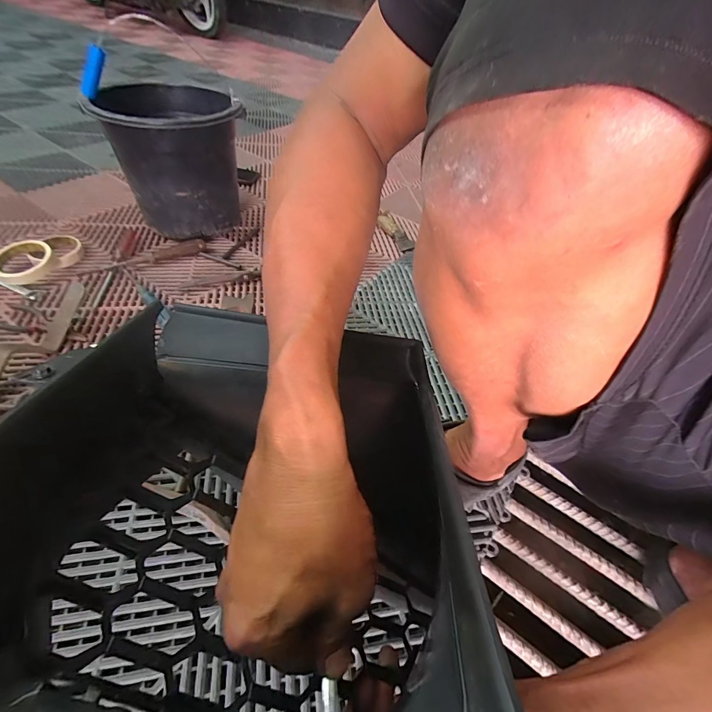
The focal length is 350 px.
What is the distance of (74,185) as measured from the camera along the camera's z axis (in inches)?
37.10

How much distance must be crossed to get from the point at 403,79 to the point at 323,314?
0.137 meters

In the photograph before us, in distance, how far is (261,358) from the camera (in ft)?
0.884

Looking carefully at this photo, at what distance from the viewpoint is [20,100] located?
4.596ft

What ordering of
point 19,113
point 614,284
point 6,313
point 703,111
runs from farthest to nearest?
point 19,113, point 6,313, point 614,284, point 703,111

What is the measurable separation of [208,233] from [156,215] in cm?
10.3

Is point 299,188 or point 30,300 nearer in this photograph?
point 299,188

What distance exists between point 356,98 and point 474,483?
1.199ft

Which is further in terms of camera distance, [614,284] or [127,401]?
[127,401]

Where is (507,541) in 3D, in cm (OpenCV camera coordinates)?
(19.0, 23.1, 44.2)

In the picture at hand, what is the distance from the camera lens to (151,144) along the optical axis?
2.070ft

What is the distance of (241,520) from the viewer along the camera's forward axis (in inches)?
6.92

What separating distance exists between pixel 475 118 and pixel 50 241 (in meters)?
0.898

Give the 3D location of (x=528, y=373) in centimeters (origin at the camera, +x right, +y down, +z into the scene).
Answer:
(9.7, 1.0, 19.9)

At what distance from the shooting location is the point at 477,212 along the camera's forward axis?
0.121 meters

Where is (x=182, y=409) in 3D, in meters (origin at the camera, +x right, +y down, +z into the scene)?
(-0.124, 0.038, 0.253)

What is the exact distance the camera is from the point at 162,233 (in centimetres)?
78.4

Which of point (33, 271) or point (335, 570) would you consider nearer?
point (335, 570)

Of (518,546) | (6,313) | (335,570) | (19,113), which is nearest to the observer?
(335,570)

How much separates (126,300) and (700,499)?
80.1cm

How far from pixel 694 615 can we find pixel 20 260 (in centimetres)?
102.1

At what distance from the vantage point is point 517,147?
0.105m

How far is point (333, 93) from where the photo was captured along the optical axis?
23.0 cm
